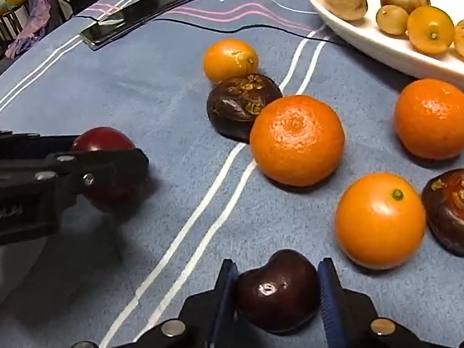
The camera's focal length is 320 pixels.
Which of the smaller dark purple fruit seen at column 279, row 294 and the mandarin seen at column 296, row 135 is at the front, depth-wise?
The smaller dark purple fruit
